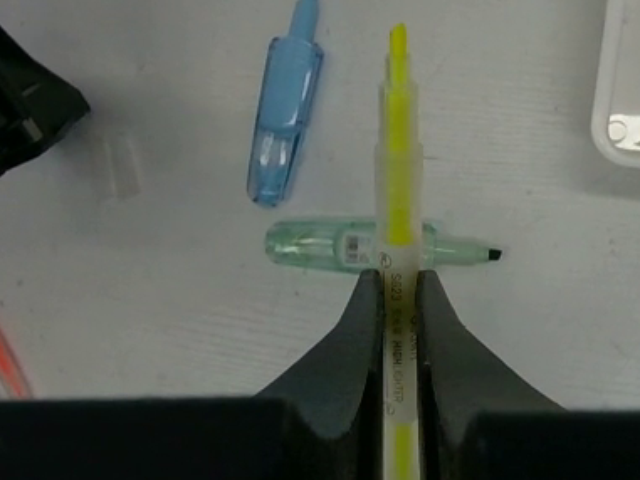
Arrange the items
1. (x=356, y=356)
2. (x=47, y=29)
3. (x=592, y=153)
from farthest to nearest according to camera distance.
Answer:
1. (x=47, y=29)
2. (x=592, y=153)
3. (x=356, y=356)

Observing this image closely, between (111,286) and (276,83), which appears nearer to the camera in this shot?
(276,83)

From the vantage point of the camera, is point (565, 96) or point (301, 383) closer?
point (301, 383)

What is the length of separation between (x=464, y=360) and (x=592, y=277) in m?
0.228

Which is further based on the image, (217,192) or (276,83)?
(217,192)

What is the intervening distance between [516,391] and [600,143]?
7.27 inches

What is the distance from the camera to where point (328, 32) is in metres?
0.329

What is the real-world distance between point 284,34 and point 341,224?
0.102 metres

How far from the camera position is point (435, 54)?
0.315 metres

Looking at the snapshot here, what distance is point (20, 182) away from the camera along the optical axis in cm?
37.8

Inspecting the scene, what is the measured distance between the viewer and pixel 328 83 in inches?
12.99

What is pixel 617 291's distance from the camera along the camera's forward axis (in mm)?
295

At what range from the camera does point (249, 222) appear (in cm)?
34.3

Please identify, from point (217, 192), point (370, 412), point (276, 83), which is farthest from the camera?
point (217, 192)

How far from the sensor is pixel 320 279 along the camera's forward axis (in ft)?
1.096

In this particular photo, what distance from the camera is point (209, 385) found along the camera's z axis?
0.352m

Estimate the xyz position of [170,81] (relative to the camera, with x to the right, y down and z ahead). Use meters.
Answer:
(-0.077, -0.083, 0.353)

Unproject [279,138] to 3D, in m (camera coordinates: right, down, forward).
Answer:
(-0.019, -0.050, 0.326)

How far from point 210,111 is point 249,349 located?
0.123 m

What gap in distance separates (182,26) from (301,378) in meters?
0.298

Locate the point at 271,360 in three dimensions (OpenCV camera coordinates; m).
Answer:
(-0.023, 0.060, 0.342)

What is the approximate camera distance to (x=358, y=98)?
1.070 ft

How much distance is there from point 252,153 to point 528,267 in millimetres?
146
